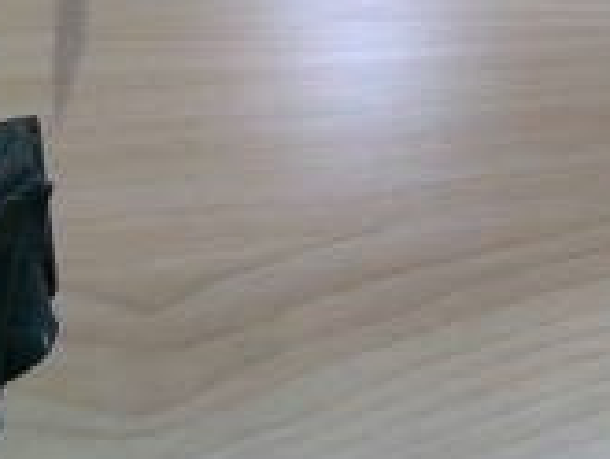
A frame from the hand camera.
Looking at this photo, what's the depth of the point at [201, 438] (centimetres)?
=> ~16.3 cm
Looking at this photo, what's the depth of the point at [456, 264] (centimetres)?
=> ~19.5 cm
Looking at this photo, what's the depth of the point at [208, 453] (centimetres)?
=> ~16.1 cm
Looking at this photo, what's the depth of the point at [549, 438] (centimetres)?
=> ~16.6 cm
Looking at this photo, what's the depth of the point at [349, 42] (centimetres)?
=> ~25.4 cm
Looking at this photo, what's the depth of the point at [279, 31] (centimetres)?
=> ~25.6 cm
